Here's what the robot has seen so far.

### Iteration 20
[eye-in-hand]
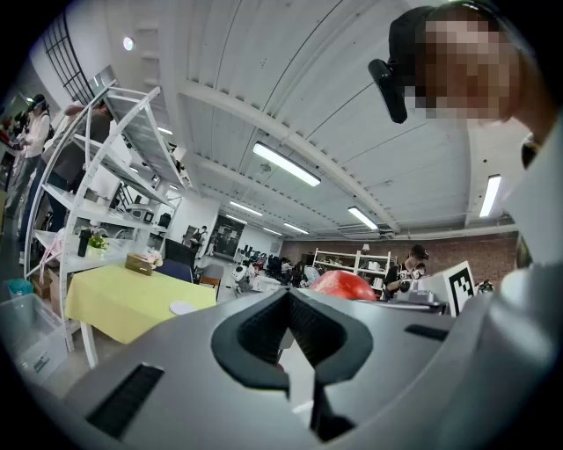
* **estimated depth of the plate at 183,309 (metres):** 0.55
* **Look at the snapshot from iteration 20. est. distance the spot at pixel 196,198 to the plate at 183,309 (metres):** 6.09

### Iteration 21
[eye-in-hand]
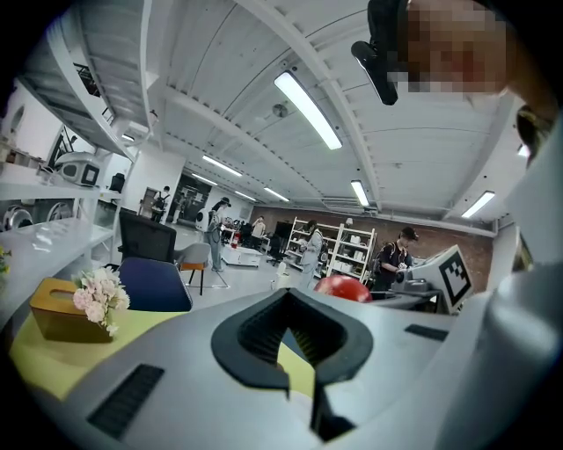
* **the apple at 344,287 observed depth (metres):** 0.14
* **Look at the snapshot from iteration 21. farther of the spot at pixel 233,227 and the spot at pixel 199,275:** spot at pixel 233,227
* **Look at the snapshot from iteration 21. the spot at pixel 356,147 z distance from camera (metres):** 1.72
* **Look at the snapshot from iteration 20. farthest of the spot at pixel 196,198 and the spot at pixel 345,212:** spot at pixel 196,198
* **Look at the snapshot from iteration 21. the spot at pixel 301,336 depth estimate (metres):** 0.08
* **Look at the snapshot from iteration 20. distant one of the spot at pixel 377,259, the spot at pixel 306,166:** spot at pixel 377,259
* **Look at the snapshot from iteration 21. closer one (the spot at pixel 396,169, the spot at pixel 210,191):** spot at pixel 396,169
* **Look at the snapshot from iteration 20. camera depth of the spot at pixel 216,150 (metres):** 2.56
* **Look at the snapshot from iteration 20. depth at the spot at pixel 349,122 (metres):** 1.31
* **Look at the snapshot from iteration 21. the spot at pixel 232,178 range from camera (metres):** 5.03
